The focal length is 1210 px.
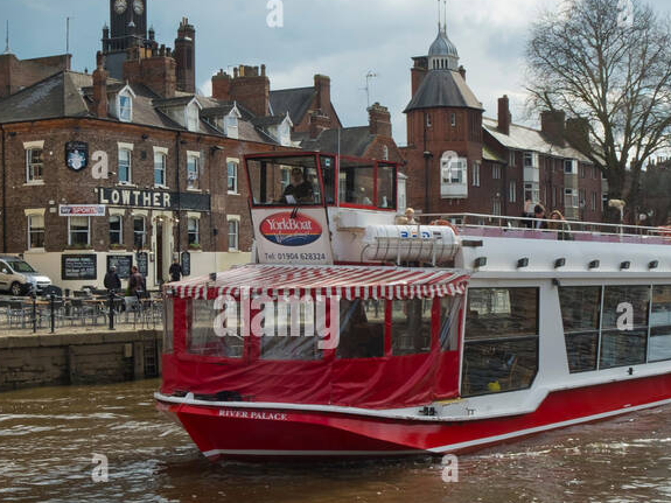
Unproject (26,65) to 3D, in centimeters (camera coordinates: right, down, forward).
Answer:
(-1685, -1006, 6665)

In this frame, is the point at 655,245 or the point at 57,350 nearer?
the point at 655,245

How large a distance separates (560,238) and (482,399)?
4005mm

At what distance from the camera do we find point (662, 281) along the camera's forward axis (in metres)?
23.2

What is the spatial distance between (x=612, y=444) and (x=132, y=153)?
36521 mm

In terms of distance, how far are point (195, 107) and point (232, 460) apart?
136 ft

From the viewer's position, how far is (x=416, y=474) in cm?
1635

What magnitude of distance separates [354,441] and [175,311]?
3041 mm

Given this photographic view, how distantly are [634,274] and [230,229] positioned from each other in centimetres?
3873

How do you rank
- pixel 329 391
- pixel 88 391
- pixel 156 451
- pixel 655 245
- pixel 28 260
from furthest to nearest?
1. pixel 28 260
2. pixel 88 391
3. pixel 655 245
4. pixel 156 451
5. pixel 329 391

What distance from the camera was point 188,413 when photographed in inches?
637

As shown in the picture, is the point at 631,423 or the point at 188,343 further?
the point at 631,423

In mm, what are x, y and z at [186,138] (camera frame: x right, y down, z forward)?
(-6832, -5134, 55896)

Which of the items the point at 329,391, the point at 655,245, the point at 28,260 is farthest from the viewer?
the point at 28,260

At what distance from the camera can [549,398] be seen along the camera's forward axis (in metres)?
19.3

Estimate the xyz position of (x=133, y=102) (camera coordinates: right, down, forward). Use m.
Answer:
(-8.92, -6.55, 54.05)

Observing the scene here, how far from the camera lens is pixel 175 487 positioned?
52.0 feet

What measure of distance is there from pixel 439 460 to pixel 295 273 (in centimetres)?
332

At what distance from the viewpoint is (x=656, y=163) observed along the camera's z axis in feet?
232

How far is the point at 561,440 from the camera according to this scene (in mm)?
19228

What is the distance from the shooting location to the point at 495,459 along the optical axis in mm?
17515

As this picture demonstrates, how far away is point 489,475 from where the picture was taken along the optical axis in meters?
16.4

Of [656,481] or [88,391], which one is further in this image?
[88,391]
